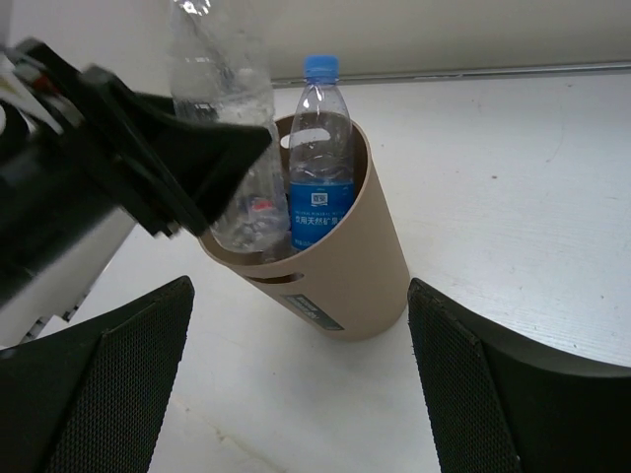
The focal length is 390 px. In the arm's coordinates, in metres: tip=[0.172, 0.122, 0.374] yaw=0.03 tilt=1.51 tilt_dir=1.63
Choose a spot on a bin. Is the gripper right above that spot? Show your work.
Bin: pixel (345, 285)
Where the gripper would land: (442, 434)
Error right in the image ≈ -0.051 m
Error up in the image ≈ 0.116 m
Image right, in the arm's axes = (cos(yaw), sin(yaw)) = (cos(0.03), sin(0.03)) = (1.000, 0.030)
Image up, in the arm's axes = (-sin(yaw), cos(yaw)) = (-0.030, 1.000)
Move = error right * image right + error up * image up = -0.051 * (1.000, 0.030) + 0.116 * (-0.030, 1.000) = (-0.054, 0.114) m
Target = tip + move = (0.172, 0.122) + (-0.054, 0.114) = (0.118, 0.236) m
Distance to move = sqrt((-0.054)^2 + 0.114^2) = 0.126 m
Lined up (within 0.02 m)? 0.126 >= 0.02, so no
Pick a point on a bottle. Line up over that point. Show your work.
Bottle: pixel (320, 145)
Where the gripper would land: (442, 434)
Error right in the image ≈ -0.036 m
Error up in the image ≈ 0.210 m
Image right, in the arm's axes = (cos(yaw), sin(yaw)) = (cos(0.03), sin(0.03)) = (1.000, 0.030)
Image up, in the arm's axes = (-sin(yaw), cos(yaw)) = (-0.030, 1.000)
Move = error right * image right + error up * image up = -0.036 * (1.000, 0.030) + 0.210 * (-0.030, 1.000) = (-0.042, 0.209) m
Target = tip + move = (0.172, 0.122) + (-0.042, 0.209) = (0.130, 0.331) m
Distance to move = sqrt((-0.042)^2 + 0.209^2) = 0.213 m
Already lined up (within 0.02 m)? 0.213 >= 0.02, so no
